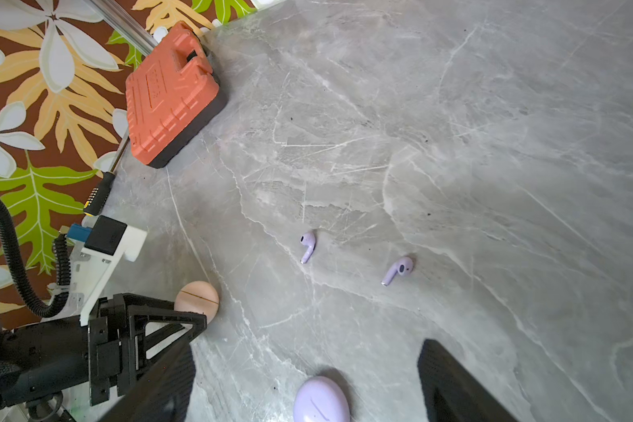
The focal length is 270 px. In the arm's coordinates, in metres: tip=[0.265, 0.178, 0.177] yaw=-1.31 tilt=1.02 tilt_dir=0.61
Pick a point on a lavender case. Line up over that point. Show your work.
Lavender case: at (321, 412)
Going straight down, the gripper lands at: (402, 354)
Error right in the picture ≈ -0.064 m
Error up in the picture ≈ -0.040 m
Picture right, in the arm's axes = (cos(yaw), sin(yaw)) = (cos(-1.31), sin(-1.31)) = (0.258, -0.966)
Picture up, in the arm's axes = (-sin(yaw), cos(yaw)) = (0.966, 0.258)
Move = error right × picture right + error up × picture up = -0.064 × (0.258, -0.966) + (-0.040) × (0.966, 0.258) = (-0.055, 0.052) m
Goal = tip + move = (0.265, 0.178) + (-0.055, 0.052) = (0.210, 0.230) m
Distance to move = √((-0.055)² + 0.052²) = 0.076 m
Lined up already (within 0.02 m)? 0.076 ≥ 0.02, so no
